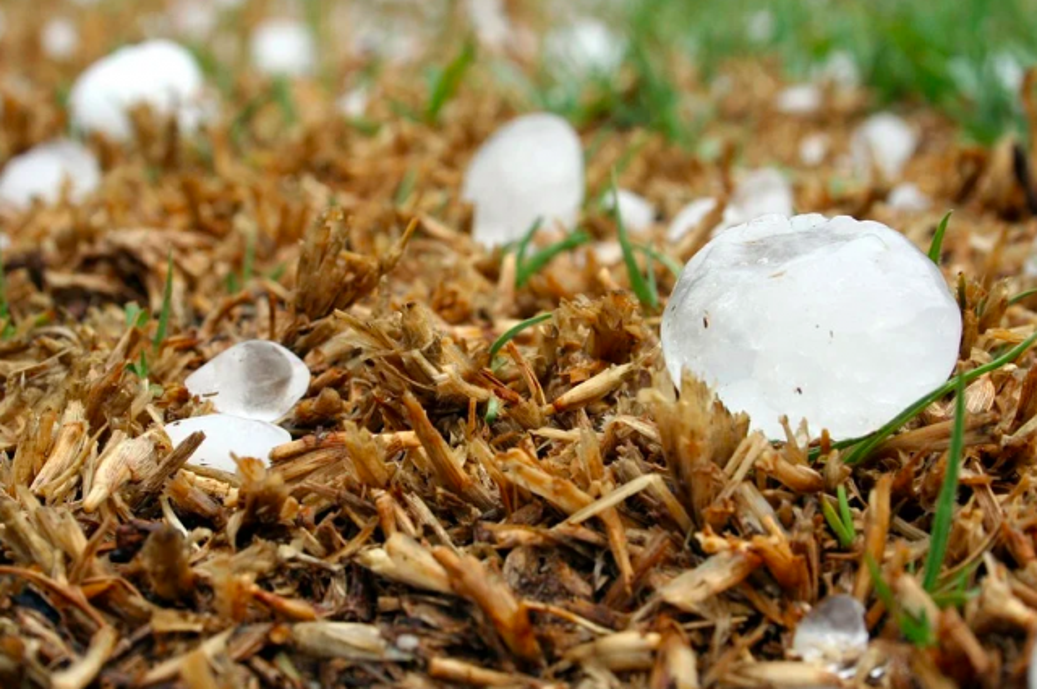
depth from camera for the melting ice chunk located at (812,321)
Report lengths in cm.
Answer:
approx. 23.7 cm
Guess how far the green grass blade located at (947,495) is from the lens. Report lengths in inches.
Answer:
approx. 8.7 in
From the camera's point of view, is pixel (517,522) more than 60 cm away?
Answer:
no
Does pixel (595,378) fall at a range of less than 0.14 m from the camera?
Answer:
no
